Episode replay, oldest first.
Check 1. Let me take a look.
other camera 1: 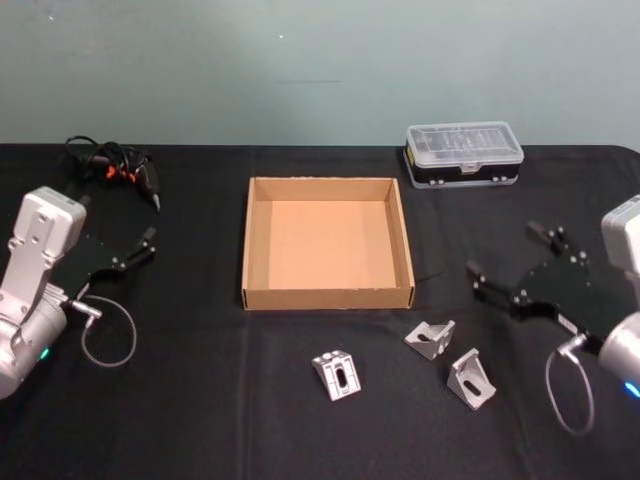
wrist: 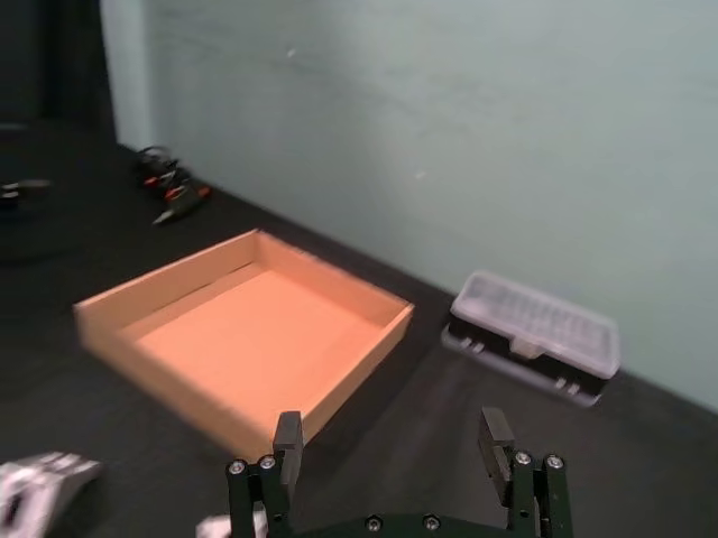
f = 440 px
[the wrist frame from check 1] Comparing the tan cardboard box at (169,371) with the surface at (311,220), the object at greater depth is the surface at (311,220).
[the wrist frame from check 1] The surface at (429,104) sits 745 mm from the camera.
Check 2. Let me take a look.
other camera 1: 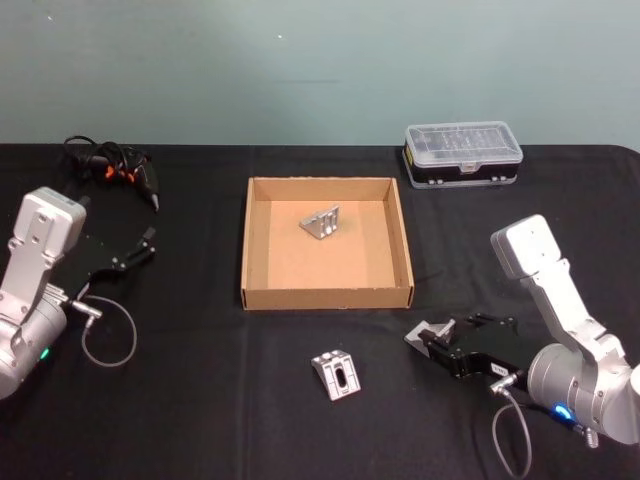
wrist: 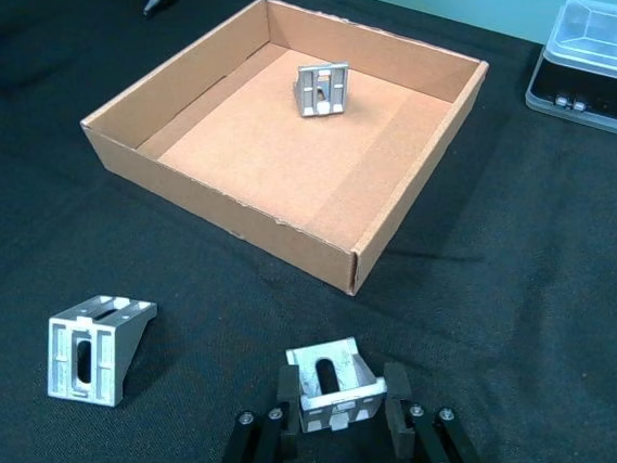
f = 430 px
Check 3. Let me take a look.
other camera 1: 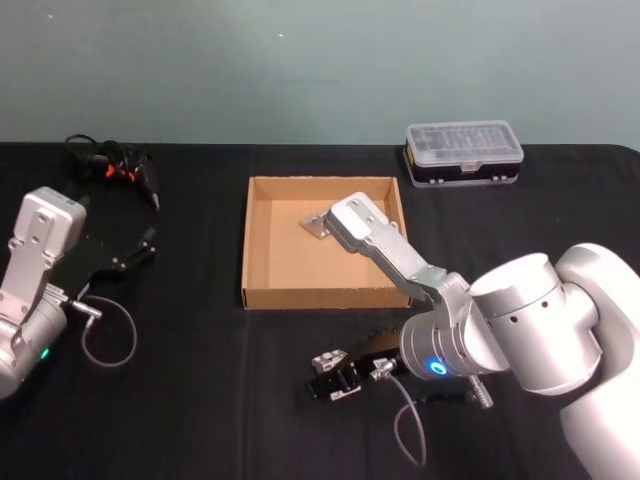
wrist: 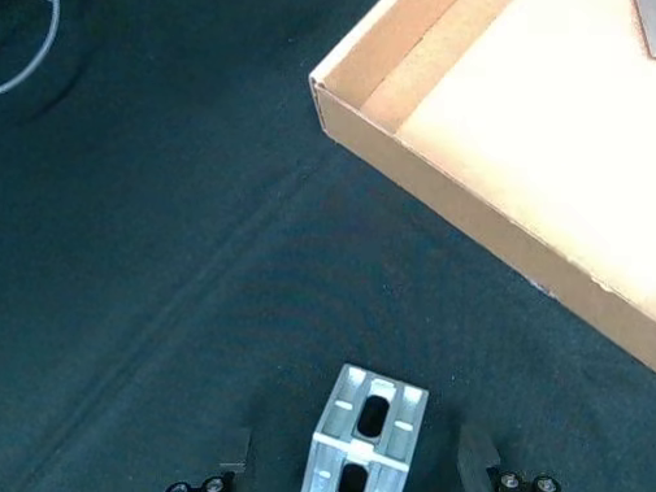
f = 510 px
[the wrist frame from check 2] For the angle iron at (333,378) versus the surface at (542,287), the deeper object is the surface at (542,287).
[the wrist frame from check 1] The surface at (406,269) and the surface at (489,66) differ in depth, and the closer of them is the surface at (489,66).
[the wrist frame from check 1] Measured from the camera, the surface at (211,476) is 283 mm away.
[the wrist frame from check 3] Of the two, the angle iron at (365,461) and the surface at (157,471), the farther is the surface at (157,471).
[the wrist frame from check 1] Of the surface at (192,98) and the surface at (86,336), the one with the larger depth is the surface at (192,98).
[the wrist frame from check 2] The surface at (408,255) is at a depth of 255 mm.
